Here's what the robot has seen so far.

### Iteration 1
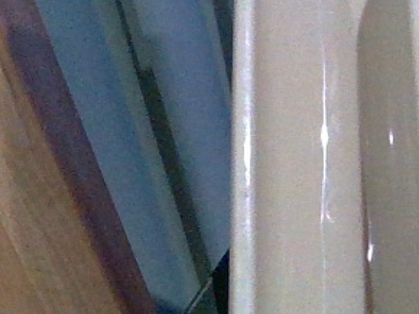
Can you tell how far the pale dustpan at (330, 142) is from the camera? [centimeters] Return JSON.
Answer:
{"answer_cm": 8.9}
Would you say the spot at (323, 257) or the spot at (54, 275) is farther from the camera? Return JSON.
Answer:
{"answer": "spot at (54, 275)"}
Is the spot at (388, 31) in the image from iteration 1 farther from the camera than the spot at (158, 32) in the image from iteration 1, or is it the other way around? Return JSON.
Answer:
{"answer": "spot at (158, 32) in the image from iteration 1"}

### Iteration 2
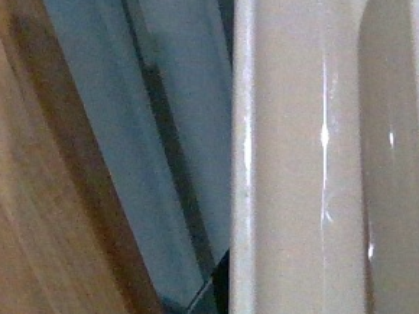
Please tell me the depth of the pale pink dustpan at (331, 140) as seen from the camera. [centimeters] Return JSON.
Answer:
{"answer_cm": 8.8}
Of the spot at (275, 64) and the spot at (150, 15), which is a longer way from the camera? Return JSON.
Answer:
{"answer": "spot at (150, 15)"}
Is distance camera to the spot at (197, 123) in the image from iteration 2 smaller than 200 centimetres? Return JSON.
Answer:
{"answer": true}
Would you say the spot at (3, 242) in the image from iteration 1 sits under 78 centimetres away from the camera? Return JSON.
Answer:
{"answer": true}
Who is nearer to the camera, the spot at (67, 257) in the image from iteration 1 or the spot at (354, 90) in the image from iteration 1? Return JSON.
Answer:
{"answer": "spot at (354, 90) in the image from iteration 1"}
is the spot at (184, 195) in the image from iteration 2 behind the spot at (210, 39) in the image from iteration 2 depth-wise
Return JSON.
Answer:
{"answer": true}
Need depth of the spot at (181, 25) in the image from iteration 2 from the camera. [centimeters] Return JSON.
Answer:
{"answer_cm": 77.7}
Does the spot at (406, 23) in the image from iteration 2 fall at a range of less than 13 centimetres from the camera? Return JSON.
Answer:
{"answer": true}
